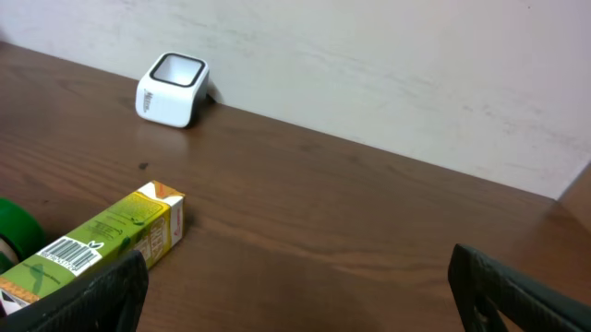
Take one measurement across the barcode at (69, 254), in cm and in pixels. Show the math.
True span: about 1.9 cm
Endpoints: (63, 266), (77, 240)
Apparent span = sqrt((77 - 63)^2 + (266 - 240)^2) = 30 px
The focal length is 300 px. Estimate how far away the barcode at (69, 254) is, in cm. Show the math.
Depth = focal length * true span / apparent span = 300 * 1.9 / 30 = 19.0 cm
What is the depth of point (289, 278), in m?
0.293
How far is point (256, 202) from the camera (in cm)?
37.9
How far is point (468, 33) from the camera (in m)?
0.517
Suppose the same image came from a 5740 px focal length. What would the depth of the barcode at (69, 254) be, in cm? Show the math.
Depth = focal length * true span / apparent span = 5740 * 1.9 / 30 = 363.5 cm
